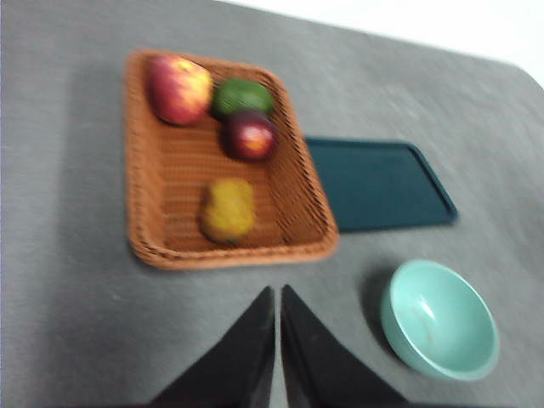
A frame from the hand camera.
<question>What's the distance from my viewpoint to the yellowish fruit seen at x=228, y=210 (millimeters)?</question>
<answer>Roughly 370 mm from the viewpoint.</answer>
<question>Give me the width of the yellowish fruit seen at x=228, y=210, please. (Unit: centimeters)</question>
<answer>5.1 cm</answer>
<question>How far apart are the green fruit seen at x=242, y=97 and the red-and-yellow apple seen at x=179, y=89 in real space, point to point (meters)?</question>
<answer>Around 0.078 m, point to point.</answer>
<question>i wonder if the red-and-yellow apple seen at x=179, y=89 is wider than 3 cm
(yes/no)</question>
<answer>yes</answer>
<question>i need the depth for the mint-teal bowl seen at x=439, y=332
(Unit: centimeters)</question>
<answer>Approximately 43.4 cm.</answer>
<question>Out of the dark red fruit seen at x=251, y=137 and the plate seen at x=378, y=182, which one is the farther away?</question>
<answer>Farther: the plate</answer>
